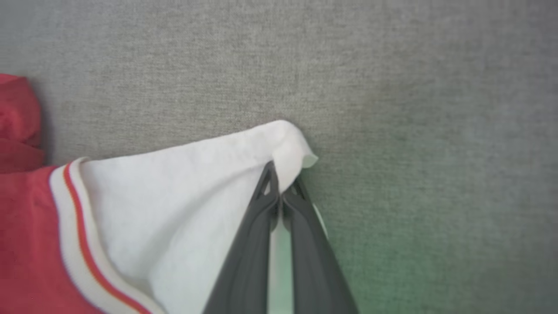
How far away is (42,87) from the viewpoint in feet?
0.411
